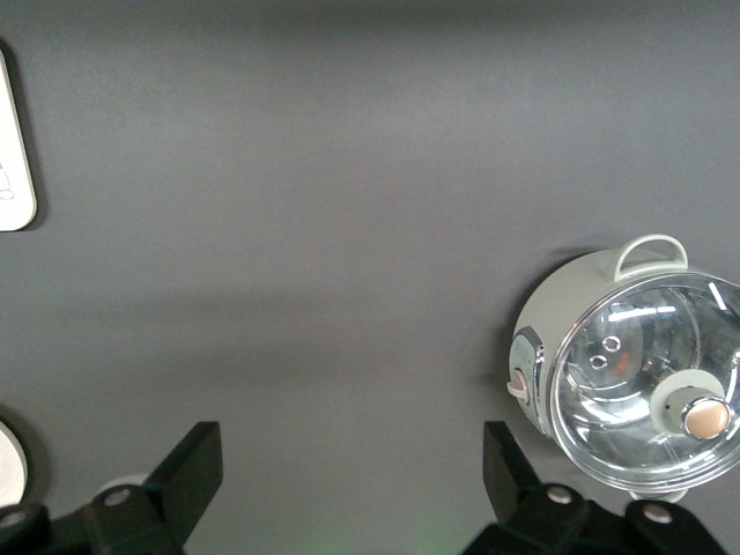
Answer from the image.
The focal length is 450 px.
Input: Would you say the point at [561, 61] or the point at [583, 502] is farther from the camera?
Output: the point at [561, 61]
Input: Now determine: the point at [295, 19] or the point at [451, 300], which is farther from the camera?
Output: the point at [451, 300]
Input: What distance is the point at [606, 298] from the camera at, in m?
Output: 0.428 m
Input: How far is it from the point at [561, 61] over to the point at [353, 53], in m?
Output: 0.233 m
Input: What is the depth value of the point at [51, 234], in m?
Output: 0.540 m
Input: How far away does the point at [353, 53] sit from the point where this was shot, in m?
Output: 0.494 m
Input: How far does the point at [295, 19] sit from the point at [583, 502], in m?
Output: 0.526 m
